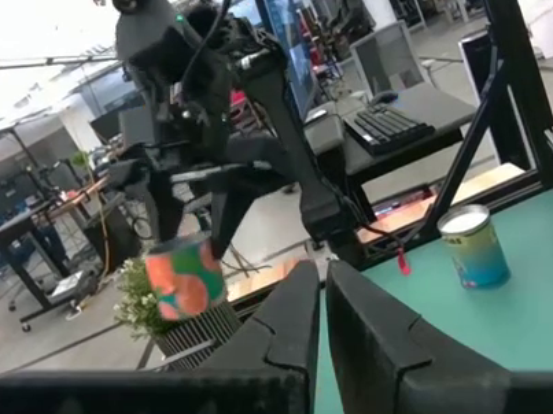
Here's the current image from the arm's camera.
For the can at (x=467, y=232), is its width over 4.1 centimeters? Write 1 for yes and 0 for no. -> 1
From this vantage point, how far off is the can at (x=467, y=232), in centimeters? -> Relative to the camera, the can at (x=467, y=232) sits at a depth of 57.6 centimeters.
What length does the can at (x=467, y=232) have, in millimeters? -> A ruler laid along the can at (x=467, y=232) would read about 112 millimeters.
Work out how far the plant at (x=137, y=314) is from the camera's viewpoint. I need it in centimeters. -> The plant at (x=137, y=314) sits 64.8 centimeters from the camera.
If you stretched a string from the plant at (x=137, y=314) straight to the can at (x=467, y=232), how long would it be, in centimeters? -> Straight-line distance, the plant at (x=137, y=314) to the can at (x=467, y=232): 47.4 centimeters.
